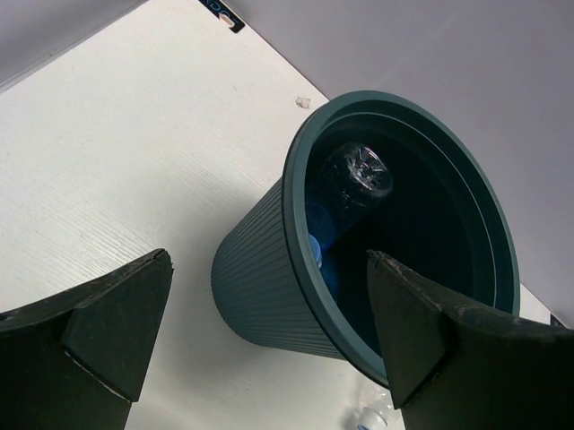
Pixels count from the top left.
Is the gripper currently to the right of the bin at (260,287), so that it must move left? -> yes
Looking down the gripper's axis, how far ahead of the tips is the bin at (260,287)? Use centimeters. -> about 5.5 cm
